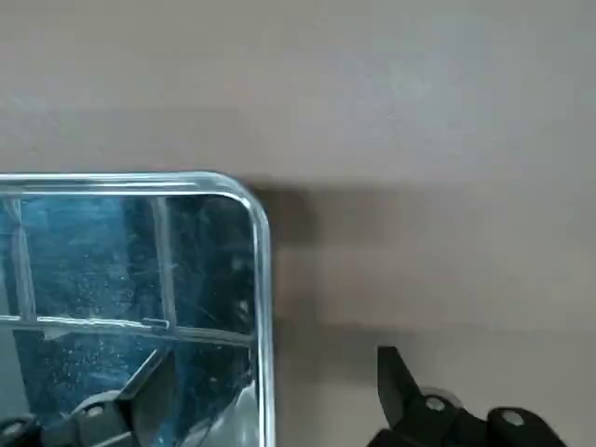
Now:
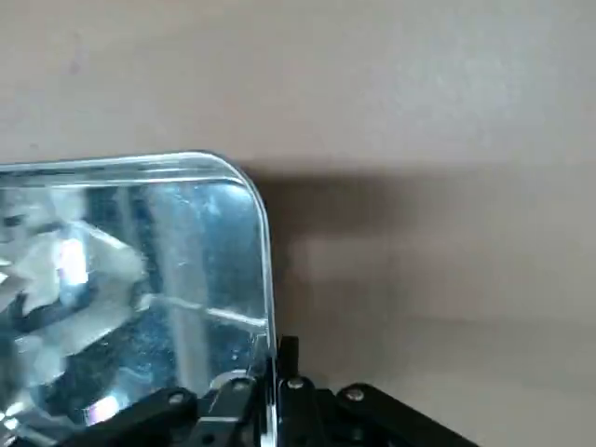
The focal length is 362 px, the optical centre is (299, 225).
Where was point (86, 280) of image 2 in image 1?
out of view
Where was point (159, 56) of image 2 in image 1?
[81, 15]
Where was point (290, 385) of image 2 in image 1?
on the gripper
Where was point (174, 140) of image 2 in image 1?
[95, 106]
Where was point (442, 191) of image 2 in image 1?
[360, 172]
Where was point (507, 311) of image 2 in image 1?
[415, 289]
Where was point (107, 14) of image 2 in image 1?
out of view
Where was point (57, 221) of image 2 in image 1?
out of view
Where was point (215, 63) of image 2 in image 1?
[142, 29]
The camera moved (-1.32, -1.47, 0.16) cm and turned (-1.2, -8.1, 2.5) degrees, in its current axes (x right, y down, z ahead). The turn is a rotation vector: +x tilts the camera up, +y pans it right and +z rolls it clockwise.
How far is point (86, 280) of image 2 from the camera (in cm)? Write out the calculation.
Match in image 1: out of view, so can't triangulate
Estimated depth ≈ 19.0 cm
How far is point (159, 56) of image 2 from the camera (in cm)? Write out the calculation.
Match in image 1: (81, 15)
Lens distortion: small
Corrected for the turn = (81, 15) rotated by (1.2, 8.1, -2.5) degrees = (135, 28)
Shift in y = 28 - 56 = -28 px
Pixels from centre = 28 - 225 = -197 px
Depth = (focal length × move down - pixels from centre × move ahead) / shift = (362 × (-1.47) - (-197) × 0.16) / (-28) = (-532.14 - (-31.52)) / (-28) = -500.62 / (-28) = 17.9 cm
